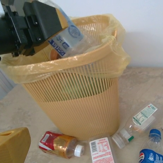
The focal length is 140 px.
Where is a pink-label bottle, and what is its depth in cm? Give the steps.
Location: (102, 156)
Edge pixels: (91, 157), (113, 151)
Size in pixels = sqrt((113 - 91)^2 + (157 - 151)^2) = 23 px
True size ≈ 5.8 cm
Distance = focal length * true size / size in pixels = 140 * 5.8 / 23 = 35.3 cm
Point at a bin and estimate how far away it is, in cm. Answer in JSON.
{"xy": [81, 102], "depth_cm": 30.6}
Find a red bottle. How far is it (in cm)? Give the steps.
Location: (60, 145)
Edge pixels: (40, 139), (84, 151)
Size in pixels = sqrt((84 - 40)^2 + (151 - 139)^2) = 46 px
True size ≈ 13.0 cm
Distance = focal length * true size / size in pixels = 140 * 13.0 / 46 = 39.6 cm
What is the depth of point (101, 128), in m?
0.39
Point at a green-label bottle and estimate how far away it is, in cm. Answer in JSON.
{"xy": [137, 122], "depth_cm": 38.7}
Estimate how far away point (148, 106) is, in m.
0.41
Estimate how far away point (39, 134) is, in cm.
49.2
